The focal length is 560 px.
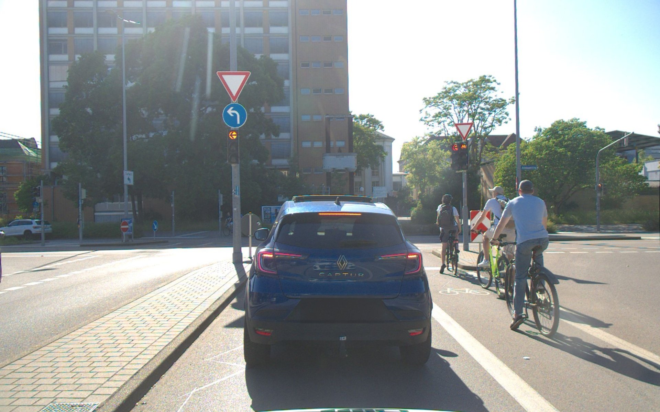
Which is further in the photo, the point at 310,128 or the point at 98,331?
the point at 310,128

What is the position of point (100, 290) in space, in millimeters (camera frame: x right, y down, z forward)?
(-4353, 1557, 10282)

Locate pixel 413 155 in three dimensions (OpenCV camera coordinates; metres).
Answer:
(11.18, -6.50, 79.21)

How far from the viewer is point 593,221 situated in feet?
145

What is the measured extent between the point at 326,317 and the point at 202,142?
47680mm

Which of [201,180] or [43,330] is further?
[201,180]

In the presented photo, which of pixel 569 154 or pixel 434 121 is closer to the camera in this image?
pixel 569 154

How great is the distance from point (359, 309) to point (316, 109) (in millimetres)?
76061

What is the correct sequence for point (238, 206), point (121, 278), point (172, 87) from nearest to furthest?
point (121, 278) < point (172, 87) < point (238, 206)

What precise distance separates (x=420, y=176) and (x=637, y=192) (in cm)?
2774

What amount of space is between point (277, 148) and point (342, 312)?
248ft

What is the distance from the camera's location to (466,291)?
32.5 feet

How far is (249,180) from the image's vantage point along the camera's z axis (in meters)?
54.5

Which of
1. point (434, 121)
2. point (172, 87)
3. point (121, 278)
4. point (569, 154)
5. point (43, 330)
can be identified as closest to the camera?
point (43, 330)

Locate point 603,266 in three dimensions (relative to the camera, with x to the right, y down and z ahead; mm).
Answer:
(6513, 1494, 13509)

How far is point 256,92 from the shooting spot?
54292 millimetres

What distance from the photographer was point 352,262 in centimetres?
479

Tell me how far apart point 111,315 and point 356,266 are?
3.90m

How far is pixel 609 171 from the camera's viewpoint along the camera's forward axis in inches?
1813

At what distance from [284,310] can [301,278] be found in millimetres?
306

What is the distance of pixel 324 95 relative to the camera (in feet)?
261

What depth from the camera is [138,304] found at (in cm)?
791

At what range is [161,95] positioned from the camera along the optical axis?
161 ft
